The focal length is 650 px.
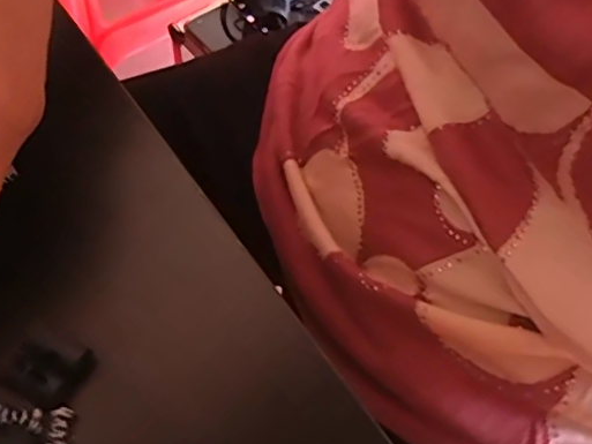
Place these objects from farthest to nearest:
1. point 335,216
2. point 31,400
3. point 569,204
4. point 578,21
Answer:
point 335,216 > point 569,204 > point 578,21 > point 31,400

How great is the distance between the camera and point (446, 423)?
11.78 inches

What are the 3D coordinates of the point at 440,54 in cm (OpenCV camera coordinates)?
(6.5, -7.6, 29.8)

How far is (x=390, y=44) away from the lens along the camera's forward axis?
1.023 feet

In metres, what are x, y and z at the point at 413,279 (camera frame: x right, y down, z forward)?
(0.053, 0.026, 0.297)

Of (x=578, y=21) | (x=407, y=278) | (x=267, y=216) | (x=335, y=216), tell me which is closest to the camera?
(x=578, y=21)

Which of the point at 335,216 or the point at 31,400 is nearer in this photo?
the point at 31,400

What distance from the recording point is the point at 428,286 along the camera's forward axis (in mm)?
294

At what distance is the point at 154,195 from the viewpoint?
0.252 m

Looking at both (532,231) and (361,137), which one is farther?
(361,137)

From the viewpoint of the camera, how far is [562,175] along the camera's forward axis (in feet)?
0.772

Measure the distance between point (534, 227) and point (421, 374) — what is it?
3.46 inches

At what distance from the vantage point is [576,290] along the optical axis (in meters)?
0.237

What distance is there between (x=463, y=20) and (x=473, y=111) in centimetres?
4.8

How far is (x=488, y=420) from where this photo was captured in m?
0.294

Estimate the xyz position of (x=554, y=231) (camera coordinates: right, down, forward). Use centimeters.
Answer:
(9.7, 0.3, 25.3)

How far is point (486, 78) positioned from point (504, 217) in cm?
5.6

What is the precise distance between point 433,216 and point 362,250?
4.1 centimetres

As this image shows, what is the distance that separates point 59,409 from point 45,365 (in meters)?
0.012

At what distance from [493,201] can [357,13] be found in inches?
5.62

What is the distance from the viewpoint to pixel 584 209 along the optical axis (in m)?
0.233

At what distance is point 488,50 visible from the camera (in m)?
0.237

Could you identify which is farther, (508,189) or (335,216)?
(335,216)
